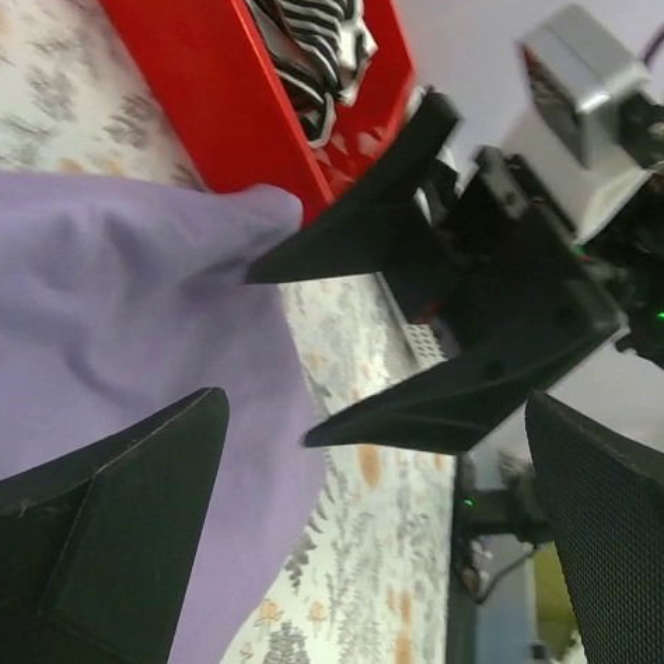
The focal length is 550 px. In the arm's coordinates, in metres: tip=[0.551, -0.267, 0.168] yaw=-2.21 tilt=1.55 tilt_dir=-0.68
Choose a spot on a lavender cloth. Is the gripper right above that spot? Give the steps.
Lavender cloth: at (97, 300)
Where the gripper would land: (11, 478)
Offset right in the image ≈ -0.016 m (measured in the arm's xy plane; from this camera angle, the point appears right of the landing spot)
Offset up in the image ≈ 0.060 m
Image right, in the arm's axes = (cos(yaw), sin(yaw)) = (cos(-2.21), sin(-2.21)) = (-0.597, -0.803)
Image up, in the arm's axes = (-sin(yaw), cos(yaw)) = (0.803, -0.597)
Move = offset right · image right + offset up · image up = -0.016 · (-0.597, -0.803) + 0.060 · (0.803, -0.597) = (0.058, -0.023) m
Target = tip + move = (0.551, -0.267) + (0.058, -0.023) = (0.609, -0.290) m
Distance to move = √(0.058² + (-0.023)²) = 0.062 m
Lined up (within 0.02 m)? 0.062 ≥ 0.02, so no
